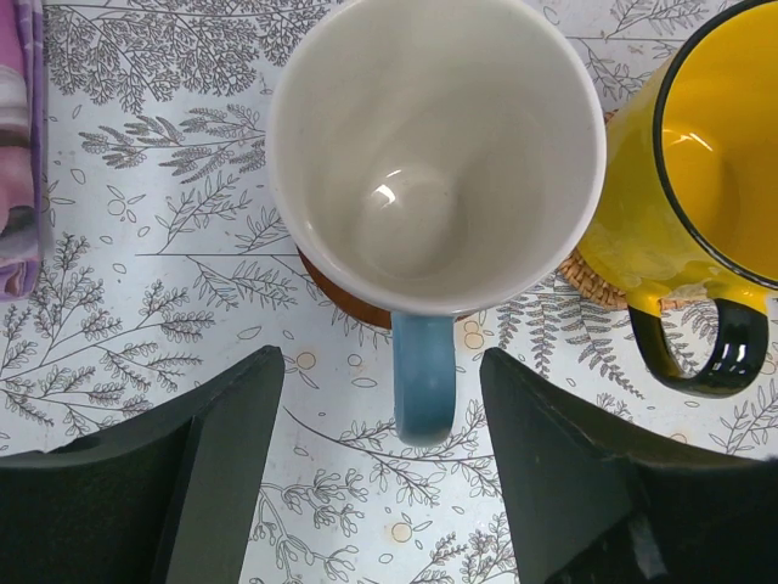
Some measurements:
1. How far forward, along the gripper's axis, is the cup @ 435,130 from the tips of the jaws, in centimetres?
Approximately 6.9 cm
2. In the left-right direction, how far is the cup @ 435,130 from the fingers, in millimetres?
19 mm right
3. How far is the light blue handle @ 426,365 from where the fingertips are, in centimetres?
Approximately 2.9 cm
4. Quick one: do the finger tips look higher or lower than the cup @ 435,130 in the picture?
Lower
